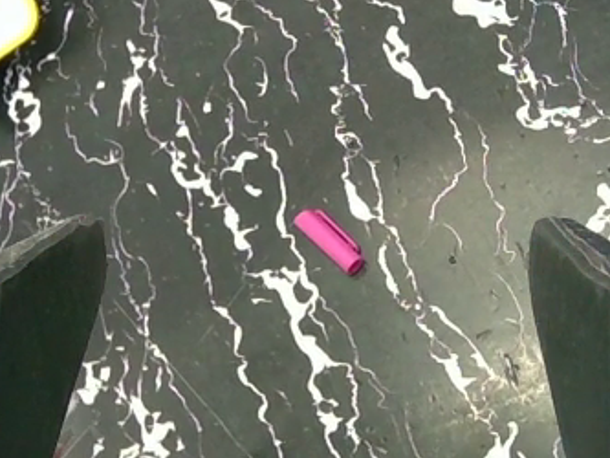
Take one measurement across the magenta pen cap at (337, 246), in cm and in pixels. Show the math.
Real size ~ 4.4 cm
Opposite edges: (301, 211), (361, 268)
Size in the image = sqrt((361 - 301)**2 + (268 - 211)**2) = 83 px
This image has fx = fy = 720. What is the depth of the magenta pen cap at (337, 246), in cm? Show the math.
Depth = focal length * real size / size in the image = 720 * 4.4 / 83 = 38.2 cm
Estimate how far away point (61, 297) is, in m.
0.123
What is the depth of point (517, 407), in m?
0.316
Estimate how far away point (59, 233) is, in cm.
12.6
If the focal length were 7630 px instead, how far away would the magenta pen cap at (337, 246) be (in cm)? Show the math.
Depth = focal length * real size / size in the image = 7630 * 4.4 / 83 = 404.5 cm
